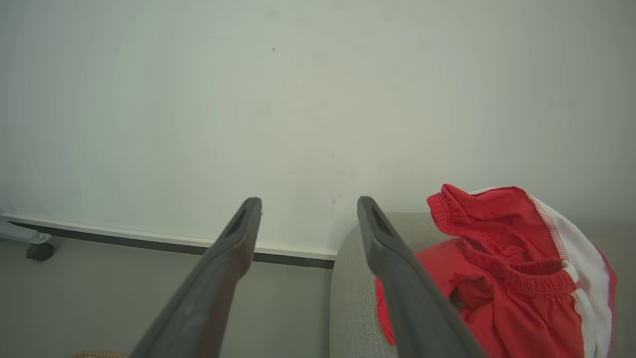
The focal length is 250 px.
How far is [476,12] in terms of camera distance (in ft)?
1.247

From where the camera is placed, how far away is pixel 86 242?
0.742 m

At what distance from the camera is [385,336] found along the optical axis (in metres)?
0.277

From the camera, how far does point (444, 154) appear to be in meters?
0.523

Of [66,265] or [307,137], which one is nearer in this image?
[307,137]

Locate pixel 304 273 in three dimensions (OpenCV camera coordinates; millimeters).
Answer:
(-47, 229, 733)

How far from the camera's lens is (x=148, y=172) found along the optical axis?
23.89 inches

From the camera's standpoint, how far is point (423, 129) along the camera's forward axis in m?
0.498

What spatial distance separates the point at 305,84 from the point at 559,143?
55.0 cm

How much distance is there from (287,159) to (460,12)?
0.421 metres

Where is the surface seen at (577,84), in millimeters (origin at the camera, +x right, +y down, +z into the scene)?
(487, -217, 417)

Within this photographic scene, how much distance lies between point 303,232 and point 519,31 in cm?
61.9

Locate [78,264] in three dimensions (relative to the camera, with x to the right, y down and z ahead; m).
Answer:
(-0.729, 0.199, 0.678)

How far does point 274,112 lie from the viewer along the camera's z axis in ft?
1.652

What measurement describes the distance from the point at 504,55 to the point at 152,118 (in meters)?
0.728

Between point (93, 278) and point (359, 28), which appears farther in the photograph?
point (93, 278)

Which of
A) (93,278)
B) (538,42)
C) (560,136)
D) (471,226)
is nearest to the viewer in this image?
(471,226)

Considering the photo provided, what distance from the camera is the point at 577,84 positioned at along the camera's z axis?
0.418 meters

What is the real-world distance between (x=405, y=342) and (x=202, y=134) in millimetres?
591

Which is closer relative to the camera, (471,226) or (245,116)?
(471,226)

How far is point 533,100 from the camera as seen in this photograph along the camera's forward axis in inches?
17.49

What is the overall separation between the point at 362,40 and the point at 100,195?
2.613 ft

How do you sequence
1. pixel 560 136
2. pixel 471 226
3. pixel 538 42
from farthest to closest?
pixel 560 136
pixel 538 42
pixel 471 226
